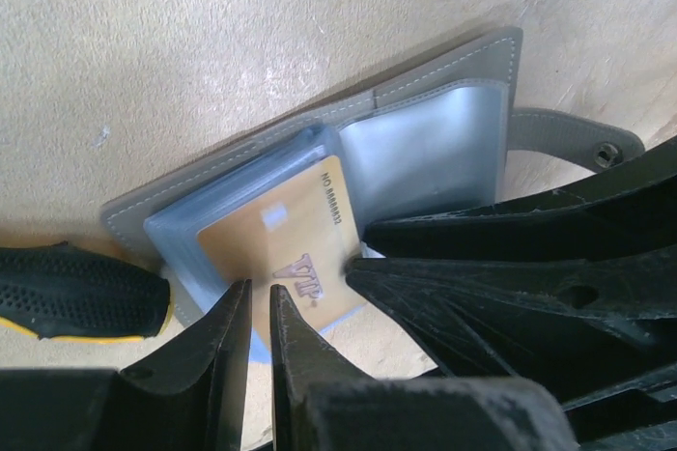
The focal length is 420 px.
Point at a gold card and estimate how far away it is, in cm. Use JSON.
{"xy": [283, 242], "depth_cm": 14.8}
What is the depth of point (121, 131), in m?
0.125
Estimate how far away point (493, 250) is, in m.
0.159
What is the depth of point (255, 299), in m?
0.156
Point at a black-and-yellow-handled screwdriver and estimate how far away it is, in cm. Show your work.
Position in the image: (61, 292)
Opposite edges: (14, 328), (20, 249)
Apparent size = sqrt((20 - 14)**2 + (328 - 249)**2) = 79 px
Real size ~ 2.3 cm
Depth = focal length * real size / apparent size = 420 * 2.3 / 79 = 12.2 cm
